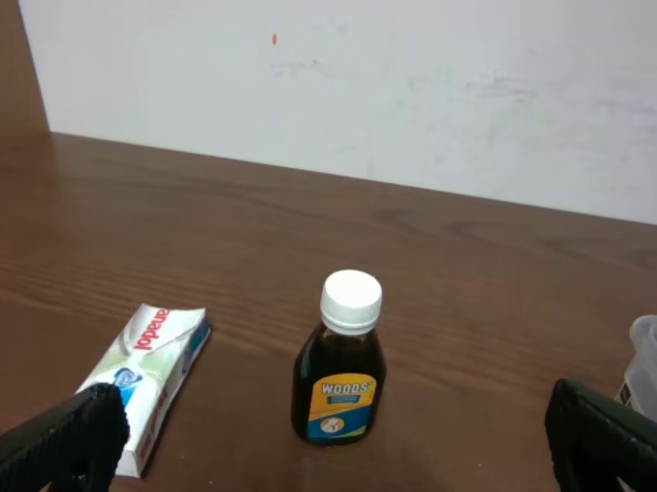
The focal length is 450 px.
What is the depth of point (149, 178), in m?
0.560
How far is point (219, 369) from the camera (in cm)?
31.1
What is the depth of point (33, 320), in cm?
33.5
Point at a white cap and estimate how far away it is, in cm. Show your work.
Pixel: (352, 287)
Edges: (351, 269), (351, 334)
Apparent size = 334 - 269 = 65 px
Actual size ≈ 3.3 cm
Depth = focal length * actual size / apparent size = 450 * 3.3 / 65 = 22.8 cm
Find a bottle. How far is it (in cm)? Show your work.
Pixel: (340, 369)
Edges: (298, 355), (383, 359)
Apparent size = sqrt((383 - 298)^2 + (359 - 355)^2) = 85 px
Actual size ≈ 4.6 cm
Depth = focal length * actual size / apparent size = 450 * 4.6 / 85 = 24.4 cm
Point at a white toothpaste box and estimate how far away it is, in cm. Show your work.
Pixel: (145, 364)
Edges: (99, 362), (173, 398)
Apparent size = sqrt((173 - 99)^2 + (398 - 362)^2) = 82 px
Actual size ≈ 5.0 cm
Depth = focal length * actual size / apparent size = 450 * 5.0 / 82 = 27.4 cm
